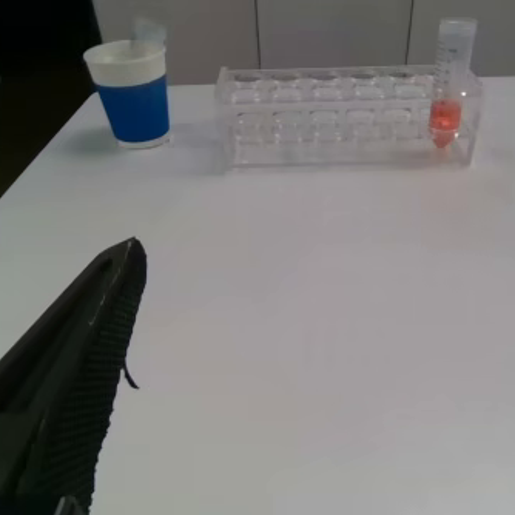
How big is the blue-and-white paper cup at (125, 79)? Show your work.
Physical span: about 10.7 cm
Opposite edges: (123, 40), (130, 146)
Apparent span = sqrt((130 - 123)^2 + (146 - 40)^2) = 106 px
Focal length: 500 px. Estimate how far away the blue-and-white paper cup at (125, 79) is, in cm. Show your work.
Distance from the camera = focal length * physical span / apparent span = 500 * 10.7 / 106 = 50.5 cm
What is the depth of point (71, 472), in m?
0.08
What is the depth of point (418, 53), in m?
1.29
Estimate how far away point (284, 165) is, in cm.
48.0
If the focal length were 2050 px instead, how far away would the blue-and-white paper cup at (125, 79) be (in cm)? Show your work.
Distance from the camera = focal length * physical span / apparent span = 2050 * 10.7 / 106 = 206.9 cm
